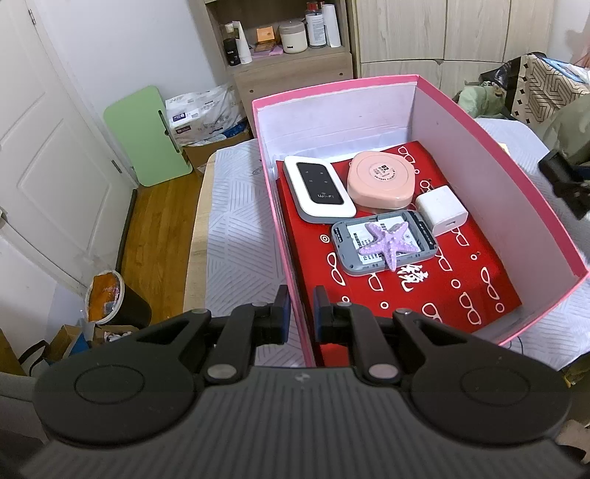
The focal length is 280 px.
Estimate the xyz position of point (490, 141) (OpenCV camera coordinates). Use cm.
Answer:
(17.5, -8.0, 20.1)

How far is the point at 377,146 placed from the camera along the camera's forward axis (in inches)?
13.98

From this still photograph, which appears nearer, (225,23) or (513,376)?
(513,376)

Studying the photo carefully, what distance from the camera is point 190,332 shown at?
7.3 cm

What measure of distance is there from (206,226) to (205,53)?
116.3 centimetres

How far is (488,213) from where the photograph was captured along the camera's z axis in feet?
0.763

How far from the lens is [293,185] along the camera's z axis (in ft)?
0.907

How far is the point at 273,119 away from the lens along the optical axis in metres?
0.303

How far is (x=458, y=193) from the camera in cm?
28.1

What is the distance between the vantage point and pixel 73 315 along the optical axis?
2.647 feet

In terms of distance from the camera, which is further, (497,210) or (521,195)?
(497,210)

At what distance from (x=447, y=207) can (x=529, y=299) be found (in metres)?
0.127

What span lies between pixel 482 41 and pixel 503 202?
117.6 cm

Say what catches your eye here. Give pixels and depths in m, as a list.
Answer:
- pink box (295,236): 0.256 m

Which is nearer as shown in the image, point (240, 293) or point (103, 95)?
point (240, 293)

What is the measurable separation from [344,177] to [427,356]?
0.927ft

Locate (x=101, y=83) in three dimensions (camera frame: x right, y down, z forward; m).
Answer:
(-1.054, -0.766, 1.018)

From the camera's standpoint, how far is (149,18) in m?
0.844
